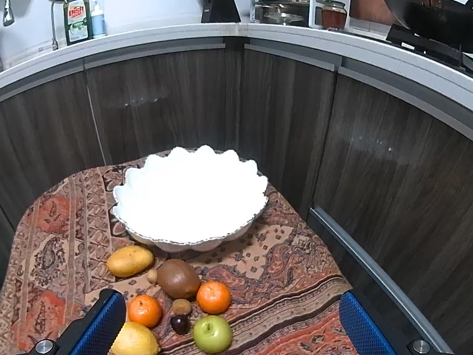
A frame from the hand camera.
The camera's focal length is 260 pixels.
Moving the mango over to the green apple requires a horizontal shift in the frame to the right.
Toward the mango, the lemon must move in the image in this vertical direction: up.
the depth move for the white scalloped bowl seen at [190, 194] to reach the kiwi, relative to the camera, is closer
